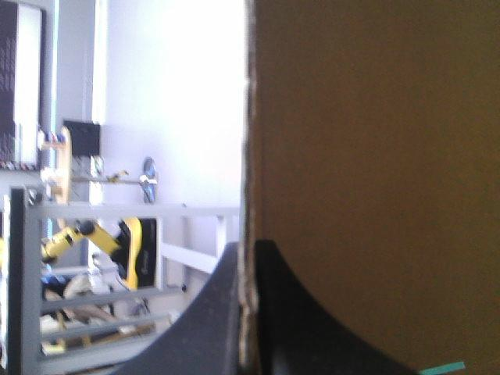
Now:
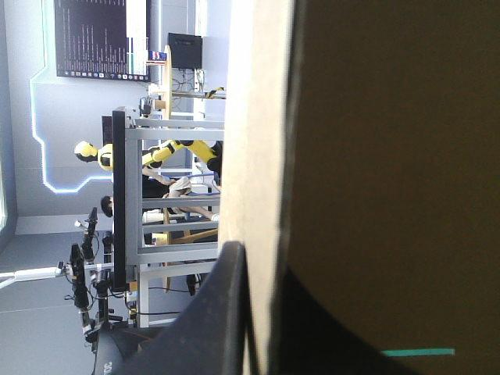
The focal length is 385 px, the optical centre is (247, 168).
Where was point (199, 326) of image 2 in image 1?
on the gripper
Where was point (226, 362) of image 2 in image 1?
on the gripper
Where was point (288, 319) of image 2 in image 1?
on the gripper
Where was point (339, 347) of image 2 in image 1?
on the gripper
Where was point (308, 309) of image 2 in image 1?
on the gripper
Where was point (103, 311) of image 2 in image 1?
out of view
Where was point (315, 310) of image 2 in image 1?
on the gripper
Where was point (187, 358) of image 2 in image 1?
on the gripper
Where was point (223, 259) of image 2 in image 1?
on the gripper
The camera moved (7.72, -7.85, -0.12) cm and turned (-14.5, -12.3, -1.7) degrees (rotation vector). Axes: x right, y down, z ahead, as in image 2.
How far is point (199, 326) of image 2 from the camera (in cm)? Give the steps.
Same point in image 1: it moves with the camera, so can't triangulate
Depth ≈ 7.3 cm
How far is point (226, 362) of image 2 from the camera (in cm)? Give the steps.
Same point in image 1: it moves with the camera, so can't triangulate
Depth ≈ 6.1 cm
